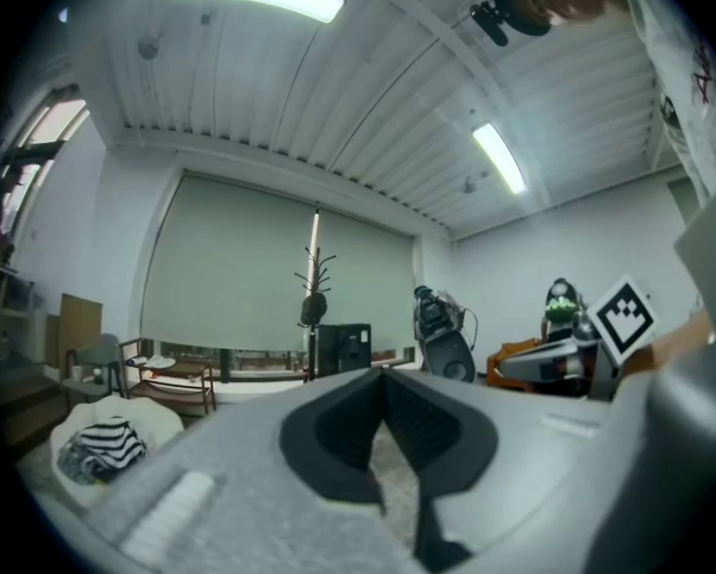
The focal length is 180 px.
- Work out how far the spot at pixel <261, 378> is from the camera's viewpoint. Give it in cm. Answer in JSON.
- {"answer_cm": 162.9}
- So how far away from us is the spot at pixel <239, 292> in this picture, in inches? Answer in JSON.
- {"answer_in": 62.8}
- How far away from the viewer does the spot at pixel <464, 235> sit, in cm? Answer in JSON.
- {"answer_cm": 283.3}
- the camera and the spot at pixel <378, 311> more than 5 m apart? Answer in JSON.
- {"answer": false}
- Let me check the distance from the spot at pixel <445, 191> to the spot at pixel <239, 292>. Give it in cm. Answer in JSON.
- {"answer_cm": 274.0}
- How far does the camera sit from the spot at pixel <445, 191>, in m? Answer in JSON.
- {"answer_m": 2.078}
